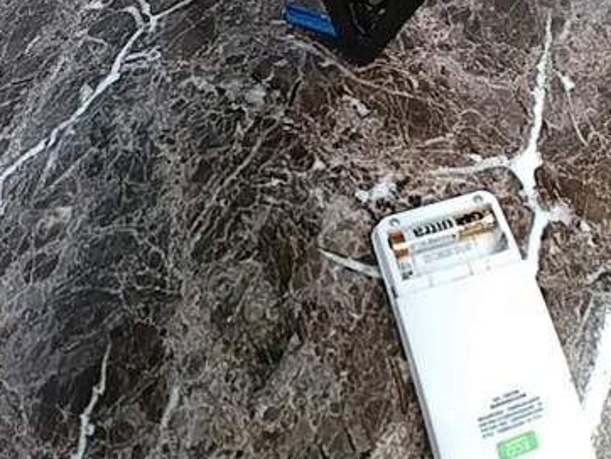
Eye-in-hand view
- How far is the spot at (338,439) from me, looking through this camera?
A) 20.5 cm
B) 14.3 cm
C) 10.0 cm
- A) 20.5 cm
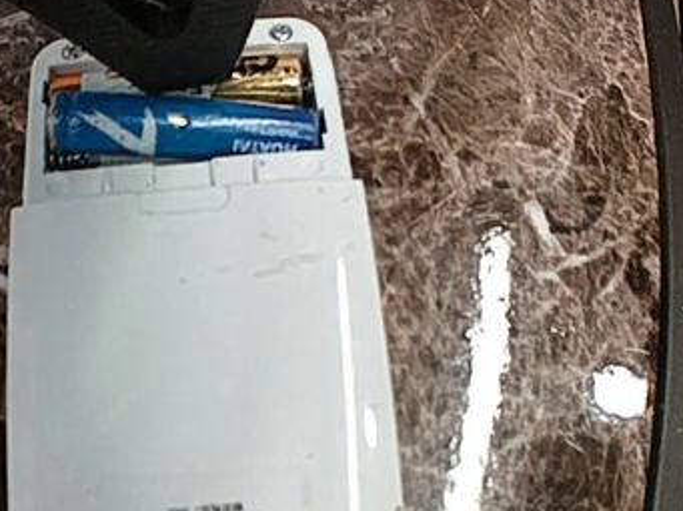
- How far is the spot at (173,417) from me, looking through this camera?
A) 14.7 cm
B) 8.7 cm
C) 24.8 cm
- B) 8.7 cm
